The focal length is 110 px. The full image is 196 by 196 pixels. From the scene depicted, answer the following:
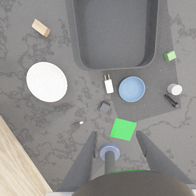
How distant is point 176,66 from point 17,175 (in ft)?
2.418

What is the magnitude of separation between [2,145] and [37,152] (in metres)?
0.135

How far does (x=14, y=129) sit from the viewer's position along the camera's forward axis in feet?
1.585

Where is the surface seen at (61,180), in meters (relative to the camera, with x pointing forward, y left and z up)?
(0.559, 0.181, -0.417)

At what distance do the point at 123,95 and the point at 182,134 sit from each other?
319mm

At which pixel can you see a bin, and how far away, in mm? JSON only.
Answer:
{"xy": [116, 33], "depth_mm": 335}

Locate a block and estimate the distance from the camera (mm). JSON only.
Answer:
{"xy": [105, 106], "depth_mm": 388}

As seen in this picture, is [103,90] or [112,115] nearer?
[103,90]

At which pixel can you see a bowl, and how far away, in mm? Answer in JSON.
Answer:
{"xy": [132, 89], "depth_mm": 383}

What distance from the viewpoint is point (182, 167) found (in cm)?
48.5

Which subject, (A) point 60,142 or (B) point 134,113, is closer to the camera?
(B) point 134,113

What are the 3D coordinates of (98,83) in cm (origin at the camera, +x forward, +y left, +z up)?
(39.3, -0.5, 5.5)

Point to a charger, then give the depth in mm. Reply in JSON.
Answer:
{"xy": [108, 85], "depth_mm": 363}

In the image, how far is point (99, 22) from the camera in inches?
13.00

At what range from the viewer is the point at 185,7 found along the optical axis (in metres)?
0.302

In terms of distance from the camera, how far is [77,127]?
0.458 metres

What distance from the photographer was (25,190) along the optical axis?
1.530 feet

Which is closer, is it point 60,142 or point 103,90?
point 103,90

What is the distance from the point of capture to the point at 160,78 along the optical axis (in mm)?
367

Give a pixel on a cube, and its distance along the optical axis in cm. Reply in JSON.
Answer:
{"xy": [170, 56], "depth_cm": 32.2}

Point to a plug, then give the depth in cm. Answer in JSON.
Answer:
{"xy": [78, 123], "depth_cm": 43.8}

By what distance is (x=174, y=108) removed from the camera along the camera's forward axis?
39.6 centimetres

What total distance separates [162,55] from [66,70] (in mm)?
338
